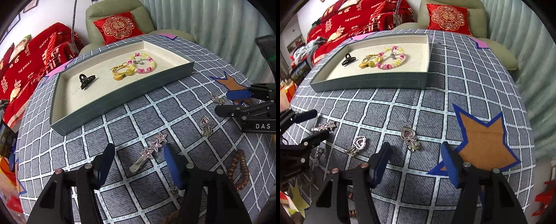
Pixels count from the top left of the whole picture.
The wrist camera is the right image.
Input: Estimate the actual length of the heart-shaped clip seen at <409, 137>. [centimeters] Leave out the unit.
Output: 3.4
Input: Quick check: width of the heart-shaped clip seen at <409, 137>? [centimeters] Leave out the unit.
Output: 1.6
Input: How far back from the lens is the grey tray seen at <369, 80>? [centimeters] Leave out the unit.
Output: 15.6
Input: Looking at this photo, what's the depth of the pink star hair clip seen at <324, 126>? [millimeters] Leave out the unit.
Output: 137
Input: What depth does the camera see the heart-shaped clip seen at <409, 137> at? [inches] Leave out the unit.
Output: 5.1
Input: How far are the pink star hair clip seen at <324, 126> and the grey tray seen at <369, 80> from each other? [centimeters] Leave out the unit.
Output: 11.8
